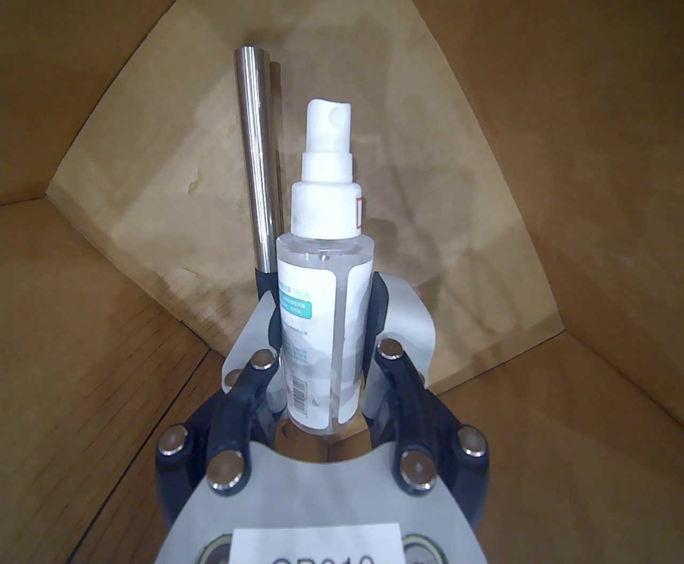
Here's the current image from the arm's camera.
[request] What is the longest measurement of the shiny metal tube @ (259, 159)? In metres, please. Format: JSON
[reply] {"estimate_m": 0.111}
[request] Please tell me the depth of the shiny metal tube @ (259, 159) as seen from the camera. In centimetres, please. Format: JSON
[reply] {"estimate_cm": 12.9}
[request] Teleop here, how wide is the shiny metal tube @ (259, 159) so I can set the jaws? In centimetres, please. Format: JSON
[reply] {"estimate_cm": 1.8}
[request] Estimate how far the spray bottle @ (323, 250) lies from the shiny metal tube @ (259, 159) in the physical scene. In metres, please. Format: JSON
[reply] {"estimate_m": 0.074}
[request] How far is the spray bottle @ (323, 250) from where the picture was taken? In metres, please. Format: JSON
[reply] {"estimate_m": 0.088}
